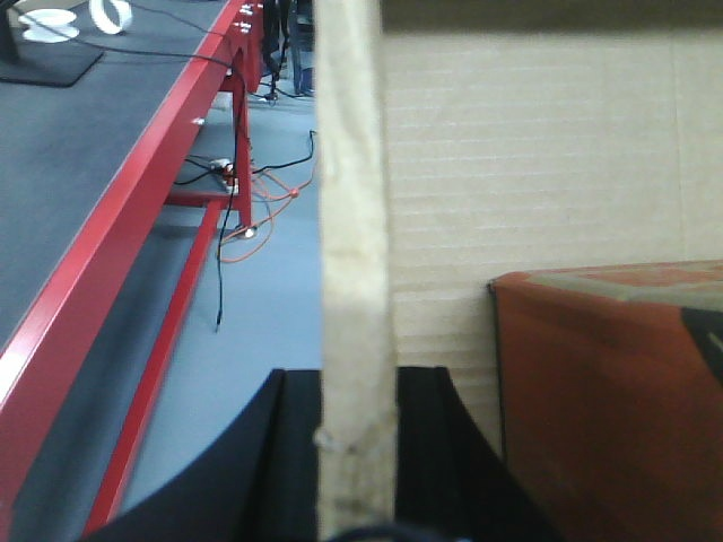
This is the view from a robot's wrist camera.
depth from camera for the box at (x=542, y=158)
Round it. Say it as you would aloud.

Twenty-six centimetres

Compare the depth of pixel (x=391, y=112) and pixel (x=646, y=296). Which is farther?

Pixel (x=391, y=112)

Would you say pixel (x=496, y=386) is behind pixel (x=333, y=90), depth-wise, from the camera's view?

Yes

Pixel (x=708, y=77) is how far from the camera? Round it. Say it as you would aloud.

Twenty-six centimetres

